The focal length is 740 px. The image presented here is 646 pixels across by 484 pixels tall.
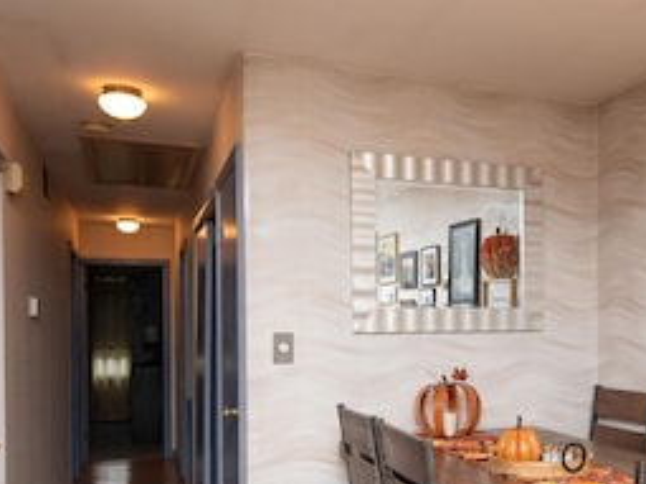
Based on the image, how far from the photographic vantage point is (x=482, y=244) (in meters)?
3.16

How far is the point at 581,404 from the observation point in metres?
3.14

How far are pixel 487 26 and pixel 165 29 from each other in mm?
1117

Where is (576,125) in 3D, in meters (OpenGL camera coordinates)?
(1.17, 0.53, -3.32)

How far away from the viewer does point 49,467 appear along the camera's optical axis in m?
4.59

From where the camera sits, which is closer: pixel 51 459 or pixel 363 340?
pixel 363 340

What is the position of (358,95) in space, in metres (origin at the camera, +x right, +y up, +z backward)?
(0.17, 0.57, -3.09)

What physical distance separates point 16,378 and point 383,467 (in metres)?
2.11

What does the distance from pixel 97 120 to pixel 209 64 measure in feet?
3.65

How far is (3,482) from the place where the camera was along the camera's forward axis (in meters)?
3.21

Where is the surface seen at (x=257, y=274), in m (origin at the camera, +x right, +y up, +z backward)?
(-0.23, -0.14, -2.92)

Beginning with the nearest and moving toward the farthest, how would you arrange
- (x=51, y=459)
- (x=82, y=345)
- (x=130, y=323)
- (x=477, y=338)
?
(x=477, y=338)
(x=51, y=459)
(x=82, y=345)
(x=130, y=323)

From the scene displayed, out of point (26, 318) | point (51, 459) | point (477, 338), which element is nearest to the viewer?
point (477, 338)

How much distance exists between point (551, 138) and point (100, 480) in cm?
485

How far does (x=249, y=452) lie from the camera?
2.84 meters

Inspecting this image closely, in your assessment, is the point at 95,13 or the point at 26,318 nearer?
the point at 95,13

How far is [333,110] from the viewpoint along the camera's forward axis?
3.06 meters

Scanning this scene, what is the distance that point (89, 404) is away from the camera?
8.08 m

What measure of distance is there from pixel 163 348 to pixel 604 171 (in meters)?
5.57

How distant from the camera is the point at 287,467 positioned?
2.85 meters

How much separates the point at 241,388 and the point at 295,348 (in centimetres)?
26

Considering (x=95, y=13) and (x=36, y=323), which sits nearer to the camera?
(x=95, y=13)

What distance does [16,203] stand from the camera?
3.79 m
